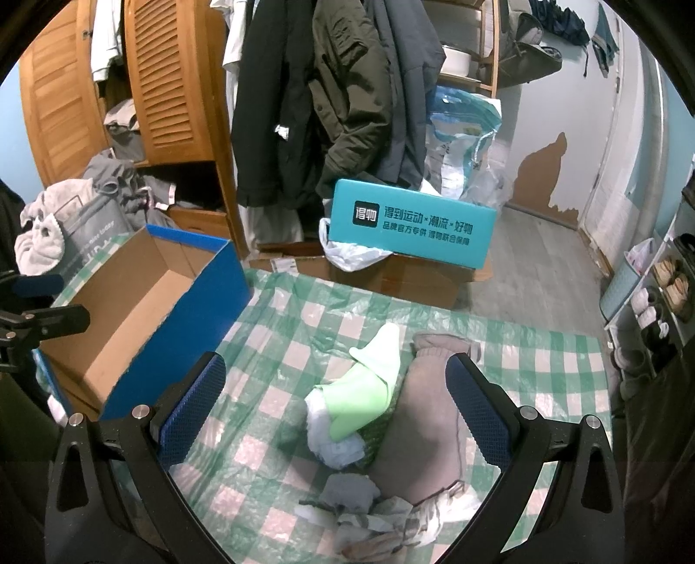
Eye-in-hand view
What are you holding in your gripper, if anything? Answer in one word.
Nothing
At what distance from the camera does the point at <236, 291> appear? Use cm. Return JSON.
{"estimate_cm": 35.9}
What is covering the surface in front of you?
A green and white checkered tablecloth
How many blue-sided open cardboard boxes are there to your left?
There is one.
